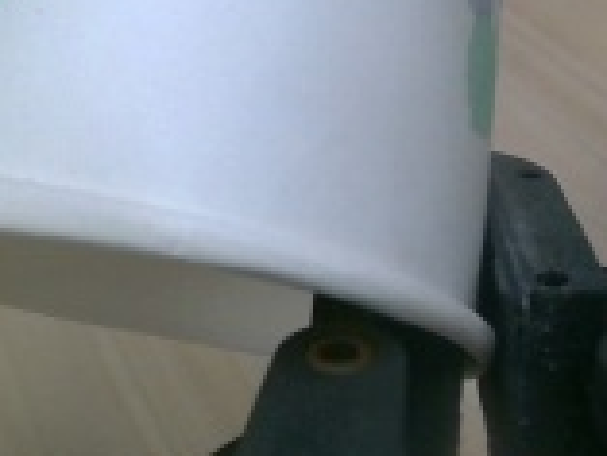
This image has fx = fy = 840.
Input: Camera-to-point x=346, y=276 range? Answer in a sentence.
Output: Judging by eye, point x=346, y=276 is 7.2 centimeters from the camera.
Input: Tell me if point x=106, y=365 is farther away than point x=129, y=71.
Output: yes
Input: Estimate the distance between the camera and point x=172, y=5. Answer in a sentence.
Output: The estimated depth of point x=172, y=5 from the camera is 7.4 centimeters.
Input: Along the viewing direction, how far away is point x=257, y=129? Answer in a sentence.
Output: The camera sees point x=257, y=129 at a depth of 7.2 centimeters.
